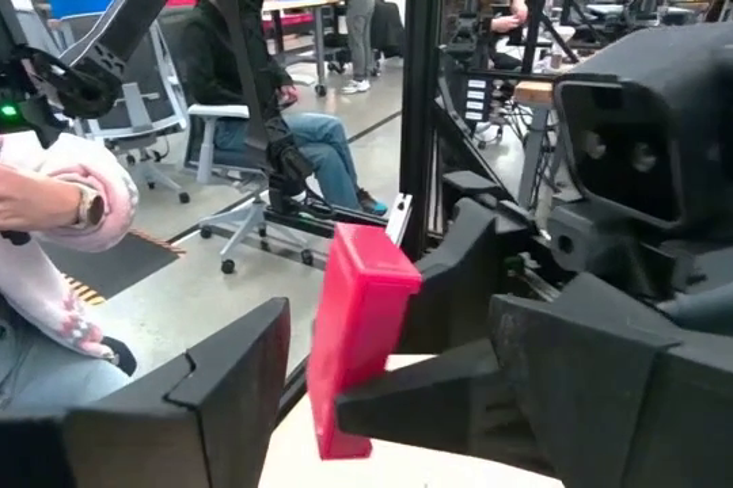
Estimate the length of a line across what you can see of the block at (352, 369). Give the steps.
Actual size ≈ 7.1 cm
Endpoints: (334, 458), (383, 229)
Size in pixels = √((383 - 334)² + (458 - 229)²) = 234 px
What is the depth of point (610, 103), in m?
0.13
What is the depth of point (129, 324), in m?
1.82
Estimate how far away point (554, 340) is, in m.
0.08
